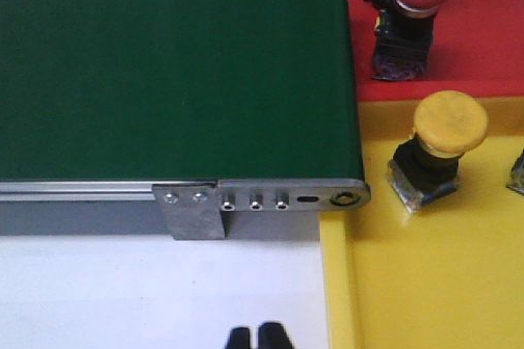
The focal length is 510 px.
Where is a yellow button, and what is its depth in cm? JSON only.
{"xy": [450, 121], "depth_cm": 27.1}
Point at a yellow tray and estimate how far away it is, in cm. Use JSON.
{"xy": [457, 299], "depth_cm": 30.8}
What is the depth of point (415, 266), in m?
0.32
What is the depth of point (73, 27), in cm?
32.0
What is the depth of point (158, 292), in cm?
32.2
